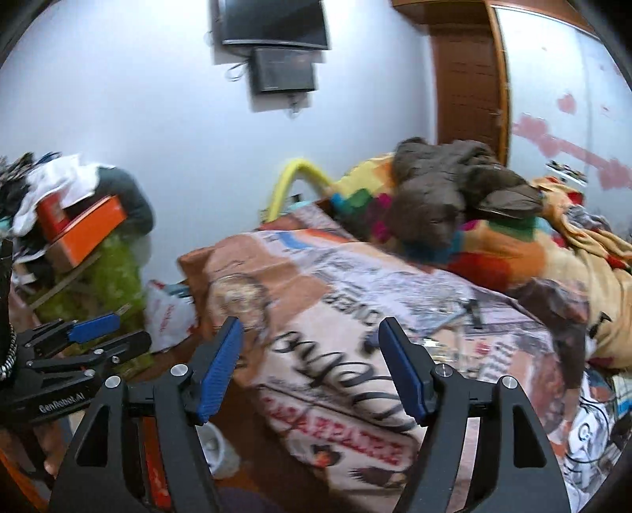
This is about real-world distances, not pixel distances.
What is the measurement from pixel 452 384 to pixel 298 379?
352 mm

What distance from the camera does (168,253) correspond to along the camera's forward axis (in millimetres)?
1162

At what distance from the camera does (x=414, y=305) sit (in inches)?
17.01

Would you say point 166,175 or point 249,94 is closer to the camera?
point 166,175

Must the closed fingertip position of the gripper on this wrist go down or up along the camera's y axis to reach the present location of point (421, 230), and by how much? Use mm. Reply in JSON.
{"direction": "up", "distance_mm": 106}

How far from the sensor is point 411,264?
53.5 centimetres

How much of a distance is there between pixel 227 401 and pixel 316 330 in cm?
60.6

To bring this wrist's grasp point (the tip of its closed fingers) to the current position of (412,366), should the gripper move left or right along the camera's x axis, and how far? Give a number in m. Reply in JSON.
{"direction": "right", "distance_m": 0.041}

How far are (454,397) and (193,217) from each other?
133.7 cm

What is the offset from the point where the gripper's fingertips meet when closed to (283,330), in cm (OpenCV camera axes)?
(-4.7, 9.0, 30.4)

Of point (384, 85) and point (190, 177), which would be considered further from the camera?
point (384, 85)

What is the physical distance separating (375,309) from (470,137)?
277.3 cm

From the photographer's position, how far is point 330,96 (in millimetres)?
1397

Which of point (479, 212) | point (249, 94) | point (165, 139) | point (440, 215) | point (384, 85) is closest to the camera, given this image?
point (440, 215)

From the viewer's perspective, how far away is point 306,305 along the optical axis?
1.560ft

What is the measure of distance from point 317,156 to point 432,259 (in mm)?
1222

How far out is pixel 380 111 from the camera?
1761mm

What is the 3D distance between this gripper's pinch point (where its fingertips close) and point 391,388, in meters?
0.26

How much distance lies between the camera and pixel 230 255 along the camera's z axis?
58.3 cm

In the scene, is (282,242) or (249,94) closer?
(282,242)

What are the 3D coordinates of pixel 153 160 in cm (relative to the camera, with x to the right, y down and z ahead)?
(-74.7, -48.5, 93.0)

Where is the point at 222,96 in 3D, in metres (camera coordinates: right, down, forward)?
(-0.450, -0.857, 0.999)

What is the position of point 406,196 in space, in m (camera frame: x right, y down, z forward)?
(0.231, -0.153, 0.529)

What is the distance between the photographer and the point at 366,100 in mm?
1608

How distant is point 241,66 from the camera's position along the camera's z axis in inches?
38.11

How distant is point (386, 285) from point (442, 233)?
6.91 inches

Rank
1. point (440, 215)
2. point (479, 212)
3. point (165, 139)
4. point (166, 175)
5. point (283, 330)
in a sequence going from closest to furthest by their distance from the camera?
point (283, 330)
point (440, 215)
point (479, 212)
point (165, 139)
point (166, 175)
